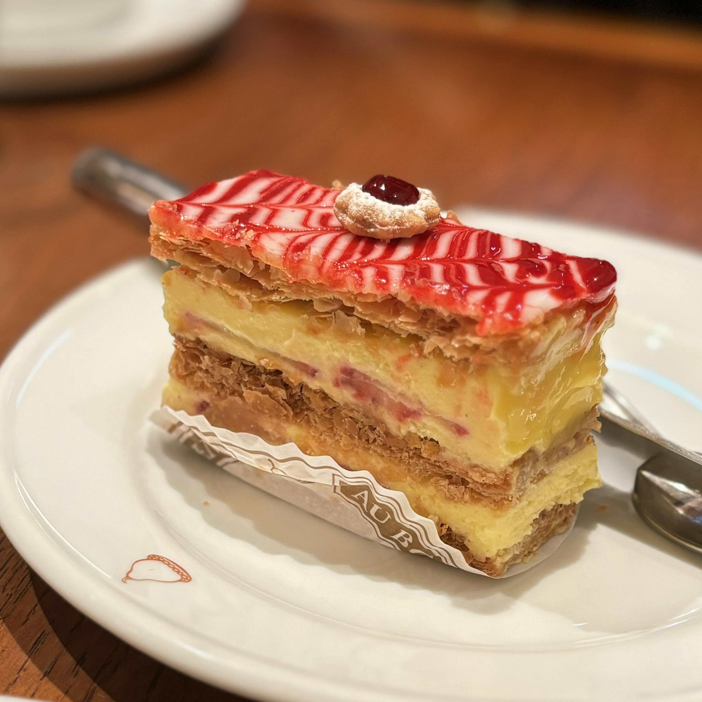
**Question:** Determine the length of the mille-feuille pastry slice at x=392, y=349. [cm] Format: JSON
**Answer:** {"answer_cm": 10.3}

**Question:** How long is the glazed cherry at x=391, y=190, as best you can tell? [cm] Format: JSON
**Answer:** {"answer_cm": 1.2}

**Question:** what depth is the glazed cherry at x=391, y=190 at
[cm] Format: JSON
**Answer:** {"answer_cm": 26.2}

